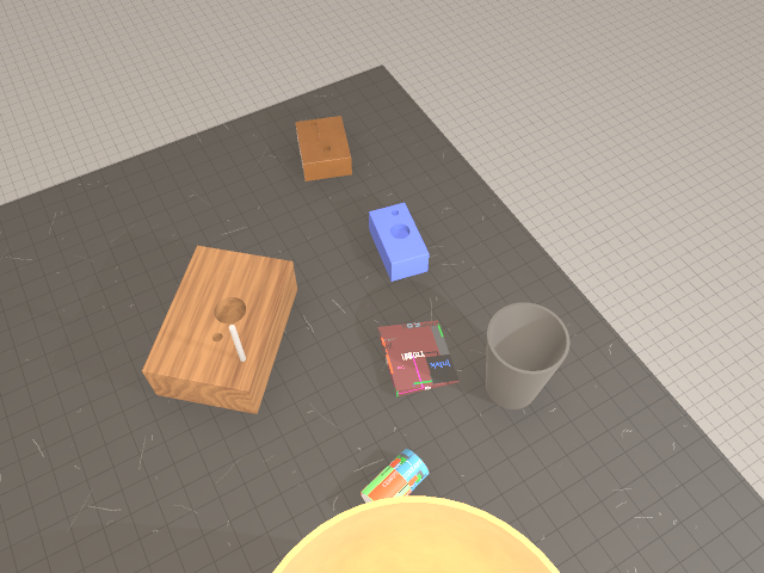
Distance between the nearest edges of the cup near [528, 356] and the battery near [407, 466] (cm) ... 10.5 cm
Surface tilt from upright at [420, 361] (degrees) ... 78°
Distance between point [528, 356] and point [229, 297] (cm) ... 32.2 cm
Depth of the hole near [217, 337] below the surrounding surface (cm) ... 1.4 cm
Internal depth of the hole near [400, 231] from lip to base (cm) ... 1.0 cm
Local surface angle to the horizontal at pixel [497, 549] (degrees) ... 86°
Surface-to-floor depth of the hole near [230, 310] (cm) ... 3.3 cm
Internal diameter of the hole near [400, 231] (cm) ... 2.3 cm
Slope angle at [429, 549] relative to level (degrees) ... 76°
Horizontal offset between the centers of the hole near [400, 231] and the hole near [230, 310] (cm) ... 21.9 cm
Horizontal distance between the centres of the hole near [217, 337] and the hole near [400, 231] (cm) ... 24.5 cm
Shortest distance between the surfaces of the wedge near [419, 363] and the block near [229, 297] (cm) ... 10.4 cm
